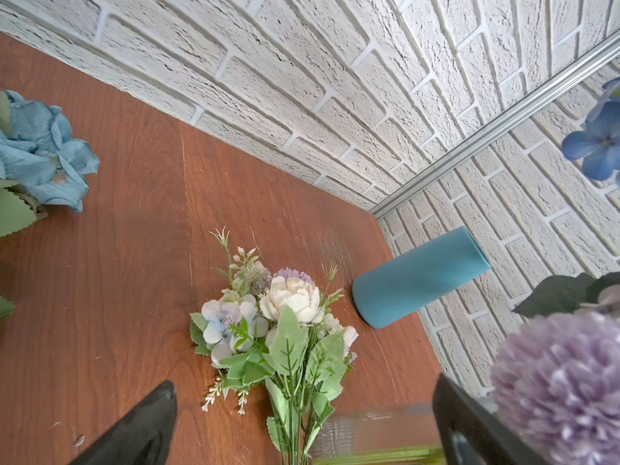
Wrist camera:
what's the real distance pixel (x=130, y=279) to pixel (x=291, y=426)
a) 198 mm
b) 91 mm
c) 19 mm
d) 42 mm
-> a
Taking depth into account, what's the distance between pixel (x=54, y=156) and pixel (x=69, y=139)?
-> 16 mm
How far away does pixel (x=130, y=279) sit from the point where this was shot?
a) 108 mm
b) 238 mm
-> b
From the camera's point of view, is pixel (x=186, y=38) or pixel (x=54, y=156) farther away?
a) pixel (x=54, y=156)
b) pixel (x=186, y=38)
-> b
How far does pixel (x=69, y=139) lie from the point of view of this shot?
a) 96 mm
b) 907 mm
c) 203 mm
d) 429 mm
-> c
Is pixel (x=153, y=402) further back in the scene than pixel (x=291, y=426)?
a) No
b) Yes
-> a
